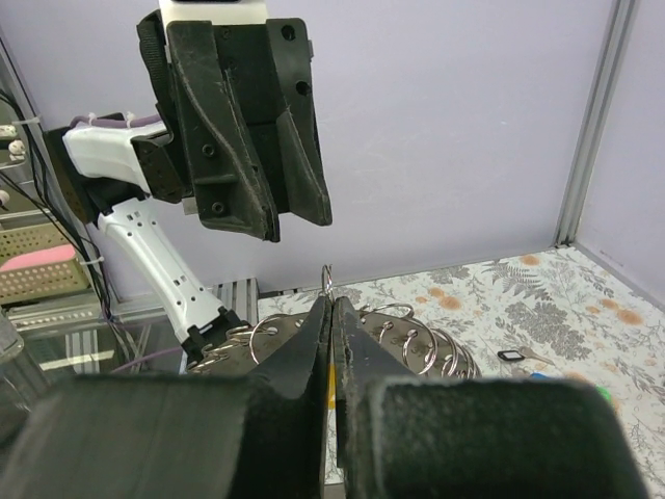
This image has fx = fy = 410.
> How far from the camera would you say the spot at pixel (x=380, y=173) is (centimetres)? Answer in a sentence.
From where the picture was taken, the spot at pixel (x=380, y=173) is about 80.5 cm away.
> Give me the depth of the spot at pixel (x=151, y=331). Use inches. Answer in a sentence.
From the lens, the spot at pixel (x=151, y=331) is about 30.1 in away.
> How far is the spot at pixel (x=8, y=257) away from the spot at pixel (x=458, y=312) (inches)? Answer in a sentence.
The direct distance between the spot at pixel (x=8, y=257) and the spot at pixel (x=458, y=312) works out to 42.7 in.
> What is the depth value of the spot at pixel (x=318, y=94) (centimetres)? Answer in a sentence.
The range from the camera to the spot at pixel (x=318, y=94) is 70.7 cm.
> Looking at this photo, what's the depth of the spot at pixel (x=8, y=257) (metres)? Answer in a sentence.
Looking through the camera, the spot at pixel (x=8, y=257) is about 1.011 m away.
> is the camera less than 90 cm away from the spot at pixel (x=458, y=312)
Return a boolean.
True
